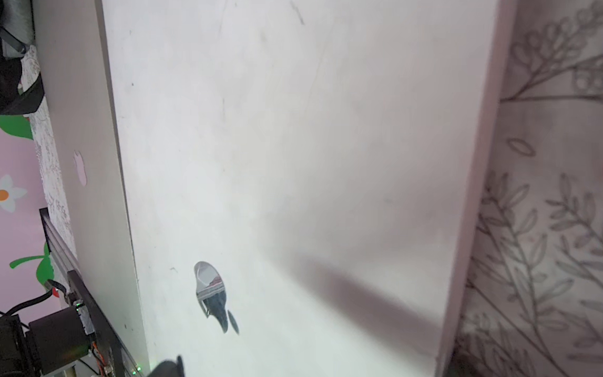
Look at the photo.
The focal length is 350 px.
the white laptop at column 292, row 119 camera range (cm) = 10.7
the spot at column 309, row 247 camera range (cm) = 11.6
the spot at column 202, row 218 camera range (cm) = 16.4
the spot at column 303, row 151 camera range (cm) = 10.7
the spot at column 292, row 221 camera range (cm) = 11.8
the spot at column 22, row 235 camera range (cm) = 67.4
